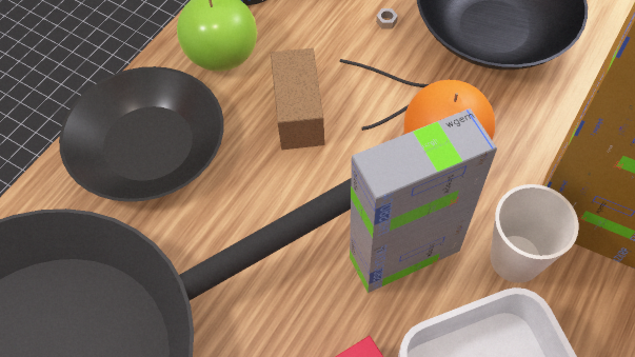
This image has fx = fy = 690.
the plate located at [141, 134] to the box located at [416, 197] straight line (cm) = 31.3
greater camera distance (the box located at [416, 197], the bowl located at [501, 3]) = bowl
the surface at [122, 63] depth (cm) = 154.2
depth reading for the surface at [457, 120] (cm) = 46.2
